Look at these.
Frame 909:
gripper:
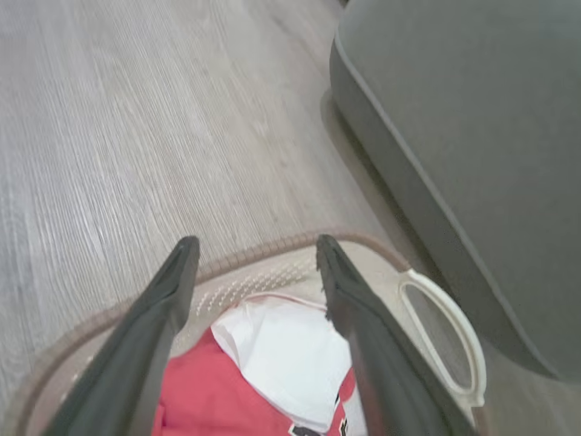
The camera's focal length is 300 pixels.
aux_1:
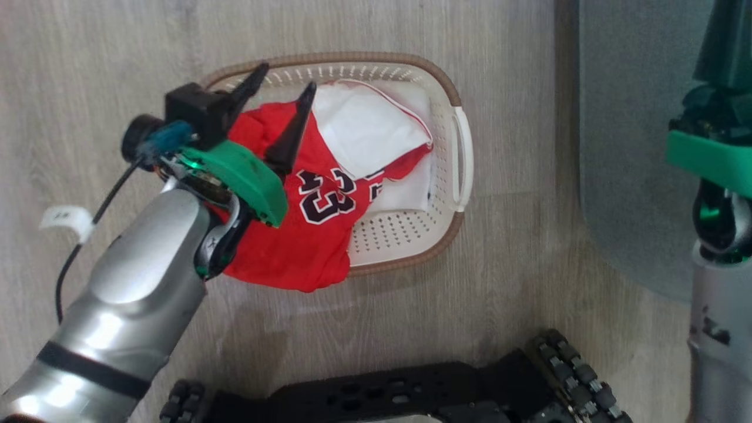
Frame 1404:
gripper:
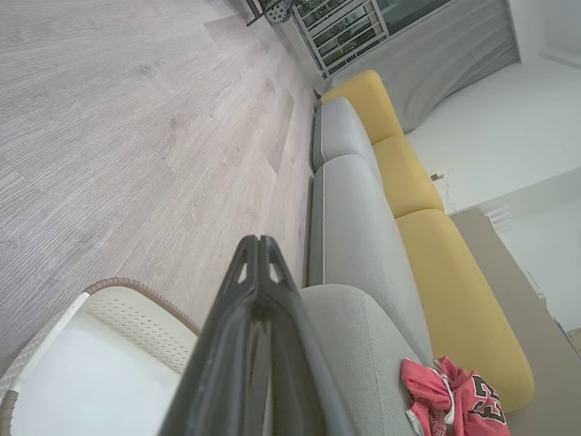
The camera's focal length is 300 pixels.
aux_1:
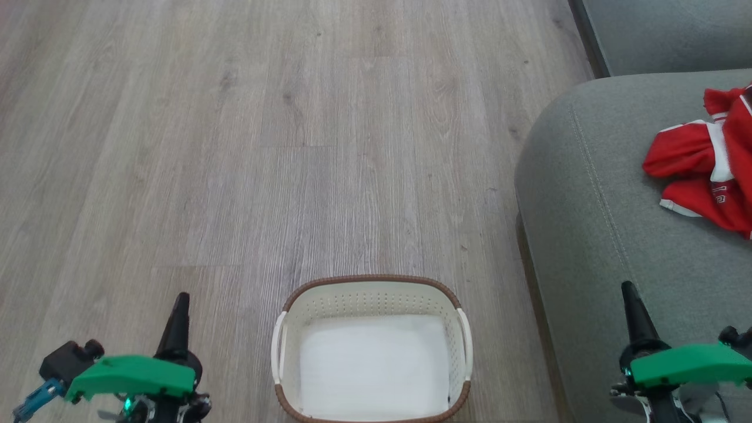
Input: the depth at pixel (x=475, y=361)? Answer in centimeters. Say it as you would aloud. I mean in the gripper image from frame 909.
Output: Twenty-four centimetres.
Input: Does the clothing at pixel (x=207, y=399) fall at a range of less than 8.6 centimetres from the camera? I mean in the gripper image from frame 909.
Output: No.
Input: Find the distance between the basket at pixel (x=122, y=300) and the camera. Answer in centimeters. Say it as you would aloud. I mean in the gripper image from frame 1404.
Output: Thirty-nine centimetres.
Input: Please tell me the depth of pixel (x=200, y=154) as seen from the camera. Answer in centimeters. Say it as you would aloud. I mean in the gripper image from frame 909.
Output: Thirty-nine centimetres.
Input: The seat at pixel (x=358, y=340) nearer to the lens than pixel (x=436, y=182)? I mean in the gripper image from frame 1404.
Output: Yes.
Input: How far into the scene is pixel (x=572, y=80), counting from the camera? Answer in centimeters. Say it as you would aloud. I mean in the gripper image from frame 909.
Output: Twenty-five centimetres.
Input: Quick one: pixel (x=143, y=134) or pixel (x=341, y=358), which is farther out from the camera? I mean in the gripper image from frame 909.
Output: Pixel (x=143, y=134).
